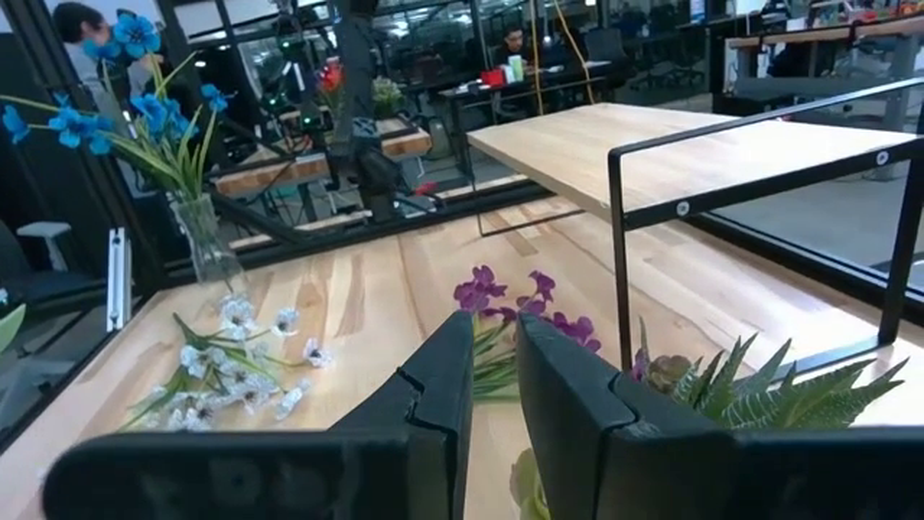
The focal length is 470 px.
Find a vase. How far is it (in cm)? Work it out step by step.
Location: (220, 272)
Opposite edges: (191, 256), (226, 243)
Size in the image = sqrt((226 - 191)^2 + (256 - 243)^2) = 37 px
Actual size ≈ 4.7 cm
Distance = focal length * actual size / size in the image = 470 * 4.7 / 37 = 59.7 cm
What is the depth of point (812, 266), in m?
0.426
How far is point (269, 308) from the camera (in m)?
0.587
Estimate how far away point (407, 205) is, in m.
0.780
